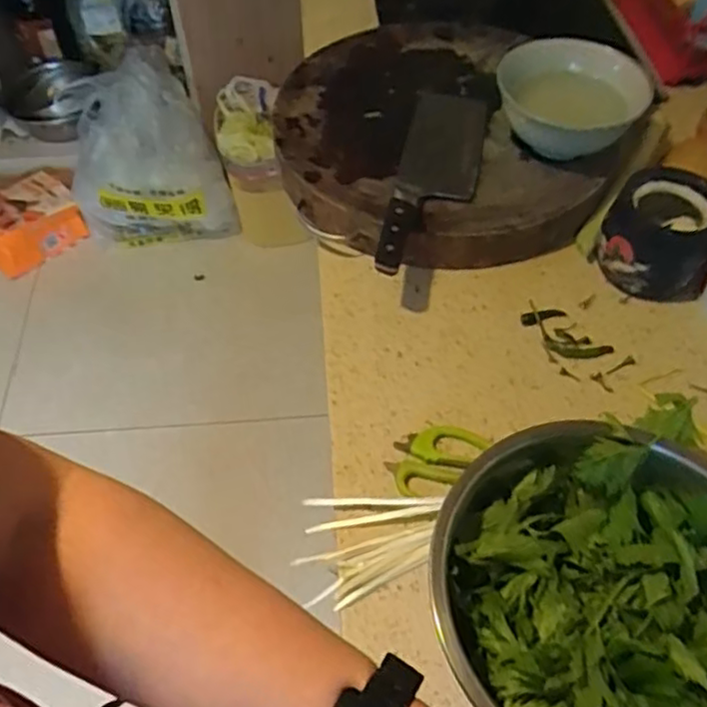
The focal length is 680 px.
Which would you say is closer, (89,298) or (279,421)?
(279,421)

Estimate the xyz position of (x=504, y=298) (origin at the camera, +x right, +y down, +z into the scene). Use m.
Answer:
(0.153, -0.056, 0.686)

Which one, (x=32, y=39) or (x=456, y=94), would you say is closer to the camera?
(x=456, y=94)

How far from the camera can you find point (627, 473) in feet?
1.56

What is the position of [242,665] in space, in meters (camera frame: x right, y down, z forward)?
(-0.049, 0.137, 0.299)

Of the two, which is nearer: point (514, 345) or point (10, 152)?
point (514, 345)

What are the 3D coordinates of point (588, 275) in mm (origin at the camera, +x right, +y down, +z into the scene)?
(243, -81, 701)

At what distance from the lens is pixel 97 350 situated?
168.4 centimetres

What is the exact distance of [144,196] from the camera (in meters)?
1.56

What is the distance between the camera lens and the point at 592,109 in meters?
0.69

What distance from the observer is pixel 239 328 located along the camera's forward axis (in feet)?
5.55

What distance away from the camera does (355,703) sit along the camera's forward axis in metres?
0.30

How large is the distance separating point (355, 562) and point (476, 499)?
0.347ft

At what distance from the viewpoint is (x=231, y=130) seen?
1536 mm

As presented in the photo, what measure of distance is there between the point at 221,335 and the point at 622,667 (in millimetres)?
1387

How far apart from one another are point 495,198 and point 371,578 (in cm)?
40.1

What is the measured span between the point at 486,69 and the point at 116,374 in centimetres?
118.9

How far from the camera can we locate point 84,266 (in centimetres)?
171.7

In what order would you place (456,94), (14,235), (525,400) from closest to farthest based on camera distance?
(525,400)
(456,94)
(14,235)

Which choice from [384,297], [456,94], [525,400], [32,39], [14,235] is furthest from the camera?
[32,39]

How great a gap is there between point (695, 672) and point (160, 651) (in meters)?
0.32

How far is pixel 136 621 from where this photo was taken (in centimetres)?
29.7

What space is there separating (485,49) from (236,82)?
0.87 meters
